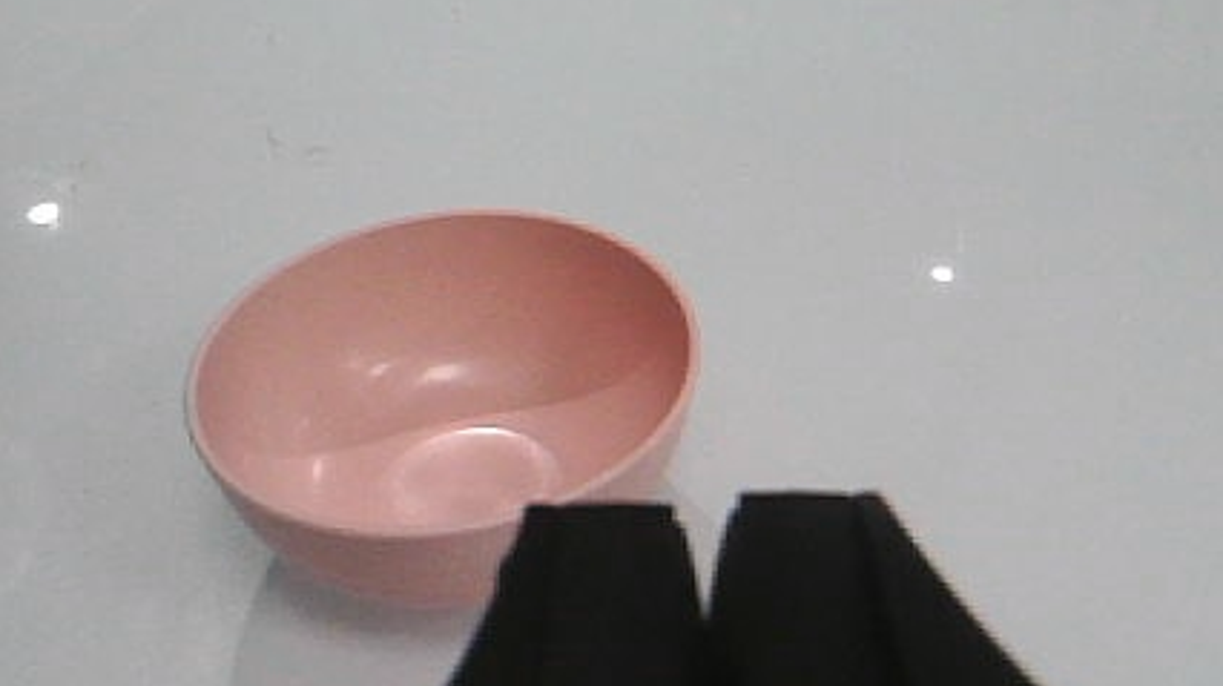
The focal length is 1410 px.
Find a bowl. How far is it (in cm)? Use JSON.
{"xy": [434, 374], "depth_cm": 42.5}
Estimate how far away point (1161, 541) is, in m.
0.396
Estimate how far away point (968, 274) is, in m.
0.501
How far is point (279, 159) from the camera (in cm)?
57.2
